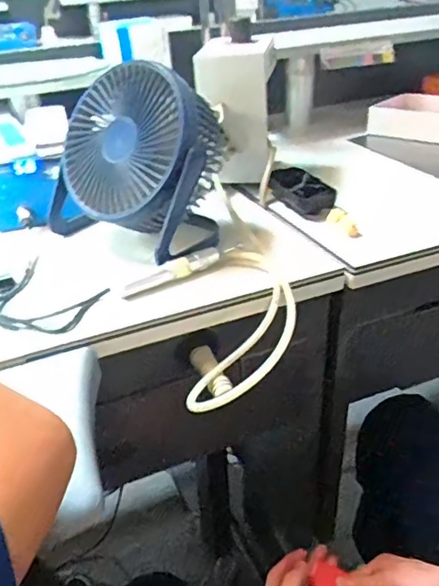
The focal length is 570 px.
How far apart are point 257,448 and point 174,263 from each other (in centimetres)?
47.0

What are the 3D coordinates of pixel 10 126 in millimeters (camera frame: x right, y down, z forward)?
(-270, -214, 736)

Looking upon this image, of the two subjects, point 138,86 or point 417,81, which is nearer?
point 138,86

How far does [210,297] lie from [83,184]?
0.587 ft

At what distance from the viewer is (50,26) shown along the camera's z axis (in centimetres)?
206.2

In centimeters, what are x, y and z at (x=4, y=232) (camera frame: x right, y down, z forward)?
(-25.1, -7.0, 66.2)

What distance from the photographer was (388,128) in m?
0.97

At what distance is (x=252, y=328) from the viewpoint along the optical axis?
57.3 cm

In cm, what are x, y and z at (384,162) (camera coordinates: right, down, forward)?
(24.1, -19.1, 85.4)

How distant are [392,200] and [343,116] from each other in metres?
0.30

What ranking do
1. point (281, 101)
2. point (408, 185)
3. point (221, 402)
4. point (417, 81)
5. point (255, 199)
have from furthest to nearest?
point (417, 81)
point (281, 101)
point (408, 185)
point (255, 199)
point (221, 402)

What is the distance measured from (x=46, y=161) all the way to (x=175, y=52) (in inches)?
12.50

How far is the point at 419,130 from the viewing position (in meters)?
0.97

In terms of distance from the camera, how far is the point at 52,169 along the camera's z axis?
0.68 meters

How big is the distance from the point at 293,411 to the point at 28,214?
486 millimetres

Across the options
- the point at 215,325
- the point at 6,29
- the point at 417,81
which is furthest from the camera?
the point at 6,29

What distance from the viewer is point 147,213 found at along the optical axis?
1.879ft

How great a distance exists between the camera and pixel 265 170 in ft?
2.46

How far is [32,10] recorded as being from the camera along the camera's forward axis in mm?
1991

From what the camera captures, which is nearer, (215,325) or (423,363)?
(215,325)

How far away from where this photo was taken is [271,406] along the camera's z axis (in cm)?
87.4

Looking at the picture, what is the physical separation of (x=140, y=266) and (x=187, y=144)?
13.2 centimetres

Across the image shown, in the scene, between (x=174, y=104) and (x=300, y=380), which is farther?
(x=300, y=380)
